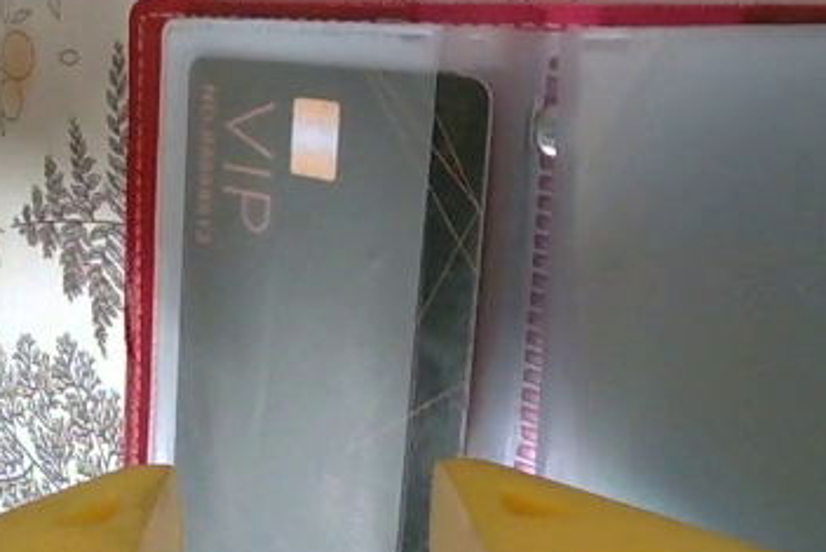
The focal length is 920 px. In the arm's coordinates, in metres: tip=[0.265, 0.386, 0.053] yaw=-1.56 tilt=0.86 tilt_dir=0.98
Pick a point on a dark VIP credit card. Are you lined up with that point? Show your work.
Dark VIP credit card: pixel (332, 179)
Where the gripper would land if it went straight down: (500, 422)
Gap right in the picture ≈ -0.027 m
Gap up in the picture ≈ 0.032 m
Picture right, in the arm's axes = (cos(yaw), sin(yaw)) = (cos(-1.56), sin(-1.56)) = (0.011, -1.000)
Picture up, in the arm's axes = (-sin(yaw), cos(yaw)) = (1.000, 0.011)
Move = gap right × picture right + gap up × picture up = -0.027 × (0.011, -1.000) + 0.032 × (1.000, 0.011) = (0.032, 0.027) m
Goal = tip + move = (0.265, 0.386) + (0.032, 0.027) = (0.297, 0.413) m
Length of the move = √(0.032² + 0.027²) = 0.042 m
Lined up (within 0.02 m)? 0.042 ≥ 0.02, so no
